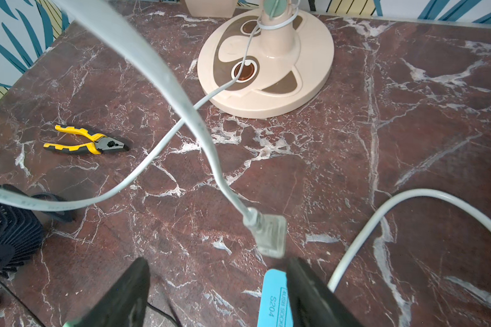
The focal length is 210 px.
remaining gripper advance to the light-blue power strip - 0.044 meters
the light-blue power strip vertical misalignment, end effector frame - 0.126 meters down
side shift to align with the light-blue power strip - 0.052 meters to the right
